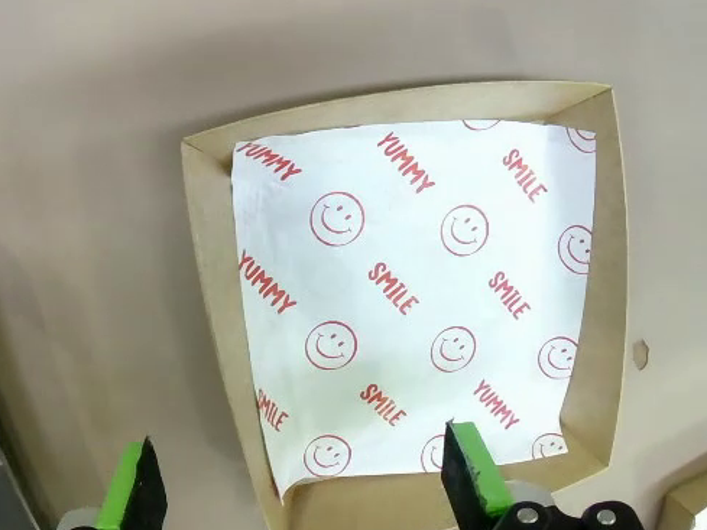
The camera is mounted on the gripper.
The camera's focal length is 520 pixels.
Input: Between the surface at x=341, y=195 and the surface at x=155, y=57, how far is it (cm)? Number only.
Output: 7.7
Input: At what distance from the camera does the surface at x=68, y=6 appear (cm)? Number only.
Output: 14.3
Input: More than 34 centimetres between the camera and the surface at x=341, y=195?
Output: no
